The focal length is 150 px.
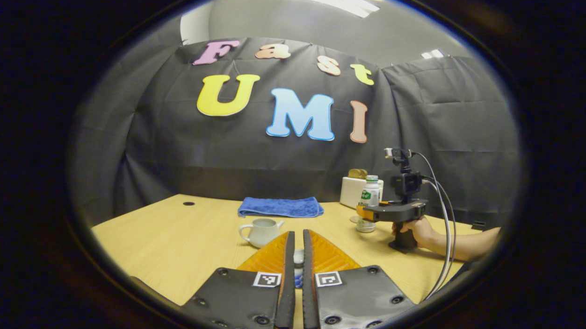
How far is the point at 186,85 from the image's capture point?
615mm

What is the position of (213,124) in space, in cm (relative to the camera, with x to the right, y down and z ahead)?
(-40.6, -23.2, 66.2)

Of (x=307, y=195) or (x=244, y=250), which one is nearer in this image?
(x=244, y=250)

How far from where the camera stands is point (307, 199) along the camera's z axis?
0.703 metres

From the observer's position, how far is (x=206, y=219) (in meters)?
0.422

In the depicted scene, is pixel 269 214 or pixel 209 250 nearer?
pixel 209 250

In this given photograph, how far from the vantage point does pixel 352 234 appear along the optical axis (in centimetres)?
38.1

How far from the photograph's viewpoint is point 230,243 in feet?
0.998

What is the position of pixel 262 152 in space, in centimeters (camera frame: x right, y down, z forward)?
(-15.1, -6.8, 71.6)

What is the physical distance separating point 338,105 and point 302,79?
0.289 m

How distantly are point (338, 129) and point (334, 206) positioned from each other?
0.481 m

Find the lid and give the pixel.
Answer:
(298, 258)

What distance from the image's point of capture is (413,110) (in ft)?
2.492

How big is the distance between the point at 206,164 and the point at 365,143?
91.3 centimetres

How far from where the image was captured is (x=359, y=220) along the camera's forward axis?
1.359 feet

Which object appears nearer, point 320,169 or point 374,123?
point 320,169

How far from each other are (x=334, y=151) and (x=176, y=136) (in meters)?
0.884

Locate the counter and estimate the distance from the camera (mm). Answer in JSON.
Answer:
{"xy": [183, 237], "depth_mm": 268}

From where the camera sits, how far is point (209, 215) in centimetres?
46.2
